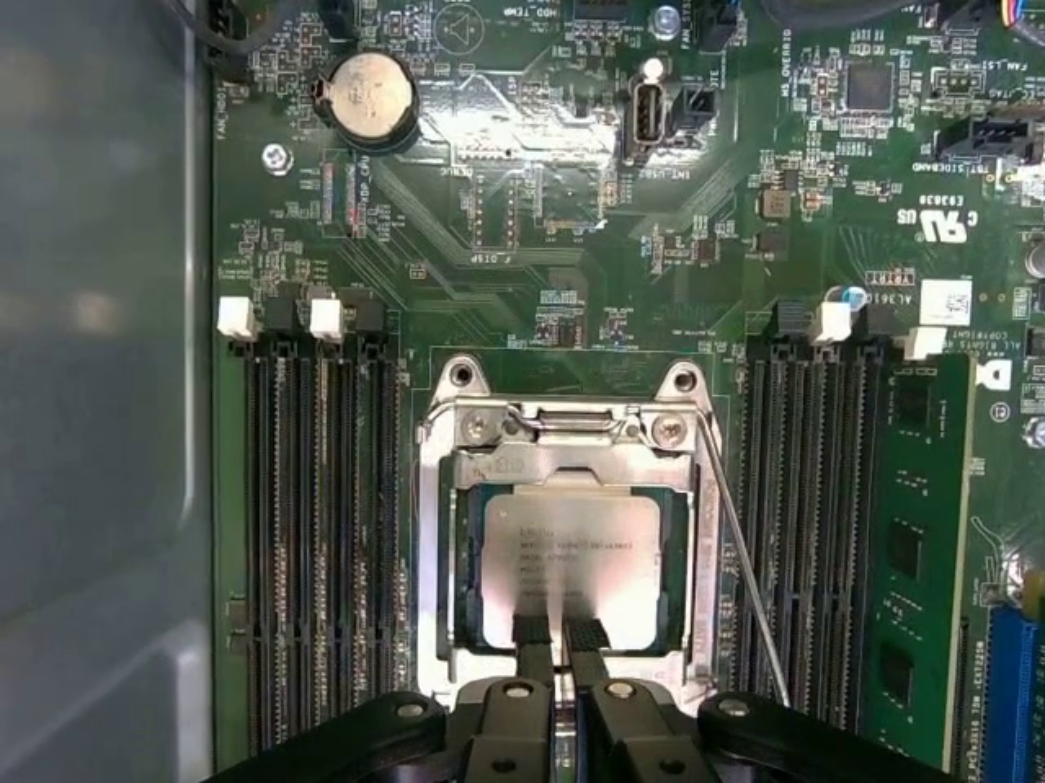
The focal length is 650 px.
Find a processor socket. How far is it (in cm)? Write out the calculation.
Location: (567, 506)
Opposite edges: (417, 530), (718, 537)
Size in pixels = √((718 − 417)² + (537 − 530)²) = 301 px
Real size ≈ 7.7 cm
Depth = focal length × real size / size in pixels = 650 × 7.7 / 301 = 16.6 cm
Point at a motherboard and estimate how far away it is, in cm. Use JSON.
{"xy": [552, 252], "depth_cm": 16.3}
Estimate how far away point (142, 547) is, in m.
0.140
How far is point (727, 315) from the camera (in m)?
0.165
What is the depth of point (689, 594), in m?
0.166
